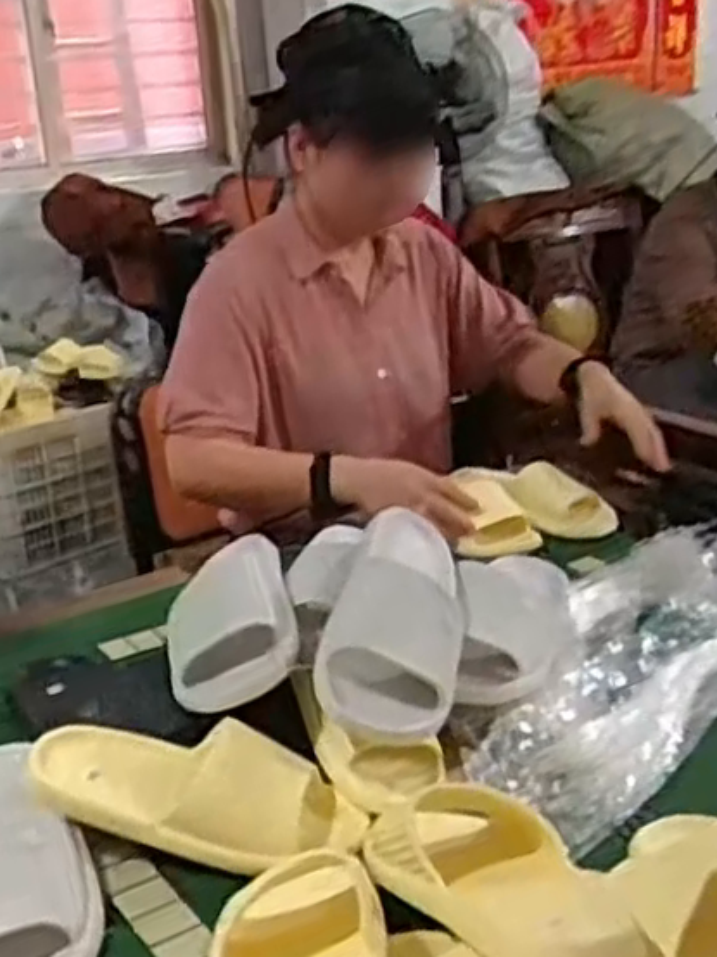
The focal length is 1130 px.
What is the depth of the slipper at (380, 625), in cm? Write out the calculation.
Opposite edges: (406, 508), (369, 740)
Real size across the view ~ 19.4 cm
Size in the image = sqrt((406 - 369)**2 + (740 - 508)**2) = 235 px
Depth = focal length * real size / size in the image = 1130 * 19.4 / 235 = 93.3 cm
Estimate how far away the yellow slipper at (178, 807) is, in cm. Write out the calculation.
Opposite edges: (35, 741), (359, 844)
Real size across the view ~ 25.5 cm
Size in the image = sqrt((359 - 35)**2 + (844 - 741)**2) = 340 px
Depth = focal length * real size / size in the image = 1130 * 25.5 / 340 = 84.8 cm
